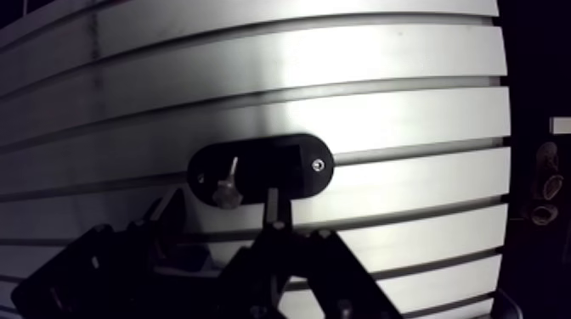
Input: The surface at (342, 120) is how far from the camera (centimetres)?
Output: 22.4 cm.
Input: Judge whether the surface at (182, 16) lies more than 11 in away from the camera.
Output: No.
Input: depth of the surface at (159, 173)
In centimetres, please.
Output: 23.7 cm.
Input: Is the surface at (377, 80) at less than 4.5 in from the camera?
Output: No.
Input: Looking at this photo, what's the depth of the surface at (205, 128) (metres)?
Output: 0.229 m.
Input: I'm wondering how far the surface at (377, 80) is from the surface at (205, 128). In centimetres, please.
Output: 12.8 cm.
